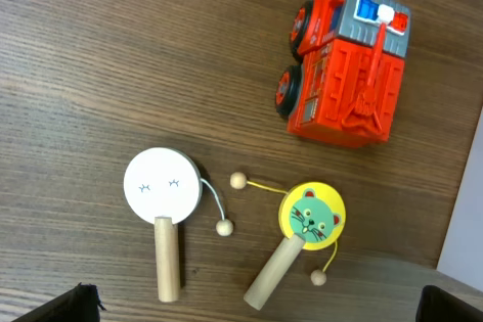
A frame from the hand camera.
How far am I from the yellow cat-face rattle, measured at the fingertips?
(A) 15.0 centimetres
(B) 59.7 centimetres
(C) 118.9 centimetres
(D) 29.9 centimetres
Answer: (A) 15.0 centimetres
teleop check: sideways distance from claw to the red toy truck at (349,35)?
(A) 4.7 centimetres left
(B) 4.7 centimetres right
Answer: (B) 4.7 centimetres right
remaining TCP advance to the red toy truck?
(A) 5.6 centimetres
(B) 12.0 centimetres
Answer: (B) 12.0 centimetres
